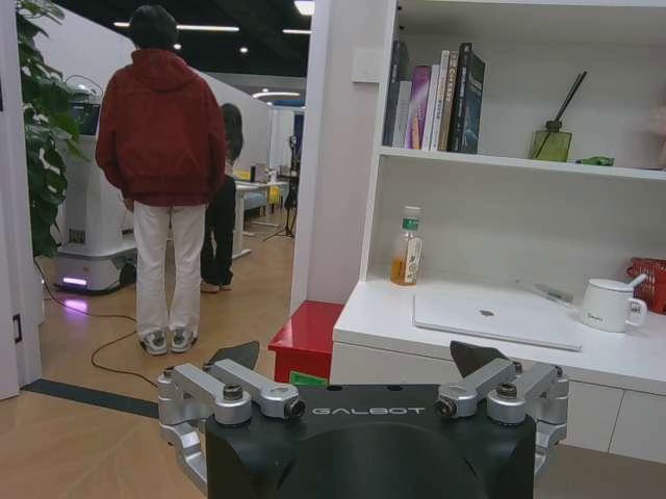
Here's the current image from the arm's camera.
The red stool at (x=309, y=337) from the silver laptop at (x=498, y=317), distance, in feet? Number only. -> 1.6
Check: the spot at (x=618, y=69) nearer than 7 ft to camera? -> Yes
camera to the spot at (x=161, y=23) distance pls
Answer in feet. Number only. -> 5.7
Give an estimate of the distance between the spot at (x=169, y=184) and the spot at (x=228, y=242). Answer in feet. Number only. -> 4.2
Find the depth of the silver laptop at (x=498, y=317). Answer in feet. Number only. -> 2.8
